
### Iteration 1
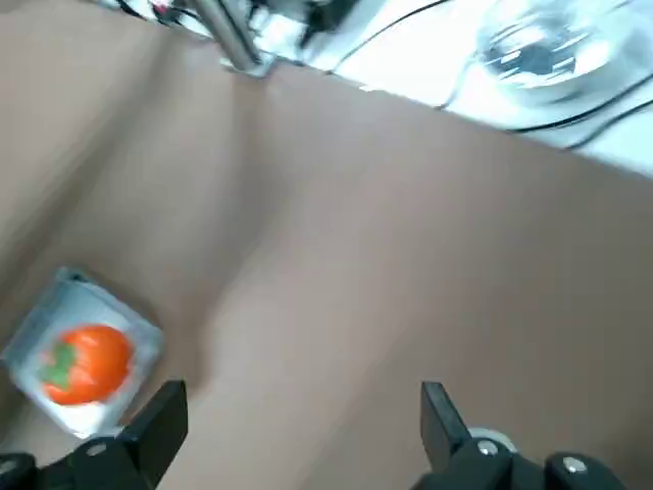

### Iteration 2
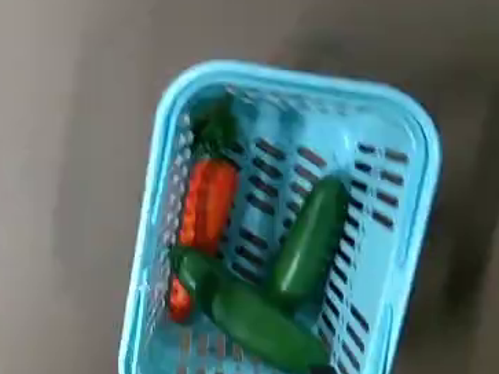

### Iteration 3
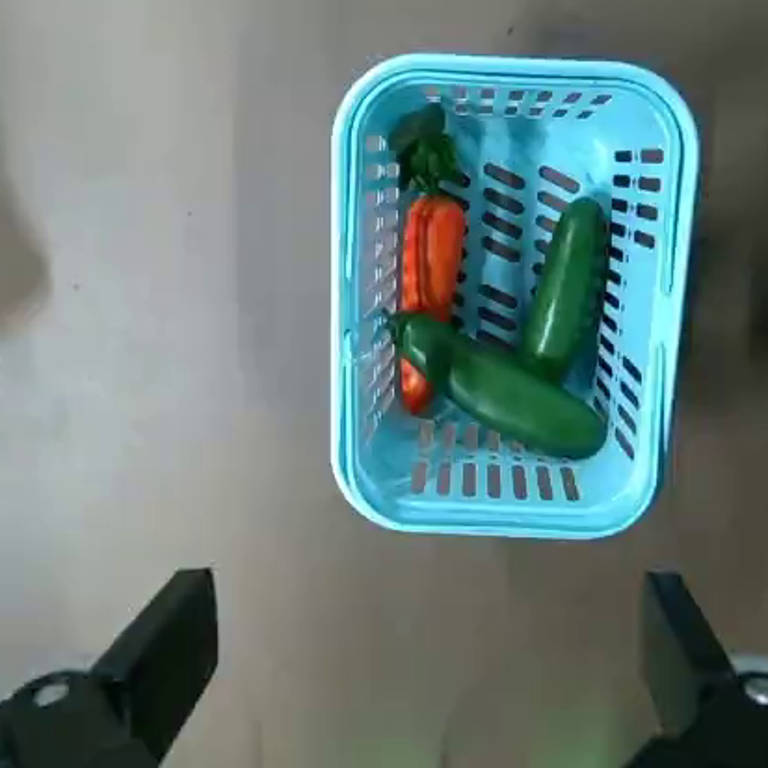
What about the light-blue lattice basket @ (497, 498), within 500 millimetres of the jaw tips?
Yes
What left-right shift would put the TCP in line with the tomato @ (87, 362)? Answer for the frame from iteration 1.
Left by 243 millimetres
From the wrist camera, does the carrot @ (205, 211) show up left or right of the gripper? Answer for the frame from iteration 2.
Right
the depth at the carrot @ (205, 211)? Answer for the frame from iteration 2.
496 millimetres
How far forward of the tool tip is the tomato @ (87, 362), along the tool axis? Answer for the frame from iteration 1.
243 millimetres
